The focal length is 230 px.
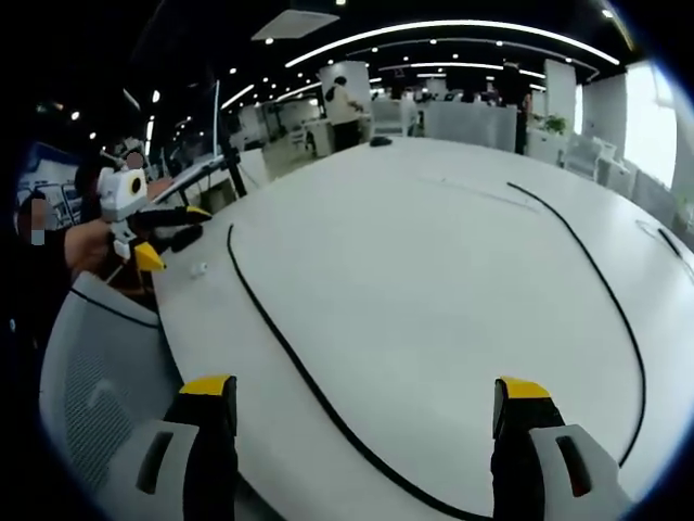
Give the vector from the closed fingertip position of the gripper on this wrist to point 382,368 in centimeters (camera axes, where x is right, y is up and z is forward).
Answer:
(1.8, -2.2, 5.6)

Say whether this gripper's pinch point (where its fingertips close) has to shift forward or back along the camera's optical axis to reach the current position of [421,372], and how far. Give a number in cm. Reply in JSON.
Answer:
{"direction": "forward", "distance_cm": 4.6}

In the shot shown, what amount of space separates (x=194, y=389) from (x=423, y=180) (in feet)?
1.78

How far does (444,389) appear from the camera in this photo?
0.16 metres

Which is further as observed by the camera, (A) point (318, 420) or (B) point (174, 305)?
(B) point (174, 305)

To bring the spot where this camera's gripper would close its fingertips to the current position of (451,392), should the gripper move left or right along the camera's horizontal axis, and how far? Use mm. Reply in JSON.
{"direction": "right", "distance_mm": 72}

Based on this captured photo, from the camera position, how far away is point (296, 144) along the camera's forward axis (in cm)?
393.1

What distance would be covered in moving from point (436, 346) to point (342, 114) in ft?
12.30

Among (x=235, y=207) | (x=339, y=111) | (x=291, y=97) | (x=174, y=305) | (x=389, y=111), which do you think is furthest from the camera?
(x=291, y=97)

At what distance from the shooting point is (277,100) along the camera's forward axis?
4294 mm

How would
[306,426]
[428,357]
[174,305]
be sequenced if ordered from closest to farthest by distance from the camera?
[306,426] < [428,357] < [174,305]

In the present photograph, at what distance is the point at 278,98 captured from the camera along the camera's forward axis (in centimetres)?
427.3

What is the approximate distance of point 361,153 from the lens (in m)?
0.80

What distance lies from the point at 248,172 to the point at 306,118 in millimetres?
4157

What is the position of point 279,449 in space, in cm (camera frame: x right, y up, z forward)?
(-6.0, -14.1, 13.1)

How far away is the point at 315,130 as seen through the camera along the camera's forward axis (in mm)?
3494

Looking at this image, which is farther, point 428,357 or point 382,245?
point 382,245

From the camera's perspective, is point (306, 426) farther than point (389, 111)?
No

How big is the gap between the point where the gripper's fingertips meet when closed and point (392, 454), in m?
0.07

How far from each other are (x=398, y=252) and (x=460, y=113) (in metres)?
1.00

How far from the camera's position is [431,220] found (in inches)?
13.77

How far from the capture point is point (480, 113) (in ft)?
2.50

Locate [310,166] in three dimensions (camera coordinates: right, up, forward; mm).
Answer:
(-160, 363, 742)

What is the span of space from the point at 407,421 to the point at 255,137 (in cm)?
597.1

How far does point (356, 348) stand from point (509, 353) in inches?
5.63

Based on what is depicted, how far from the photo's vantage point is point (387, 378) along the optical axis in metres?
0.17

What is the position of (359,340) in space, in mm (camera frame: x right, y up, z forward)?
(3, -66, 207)
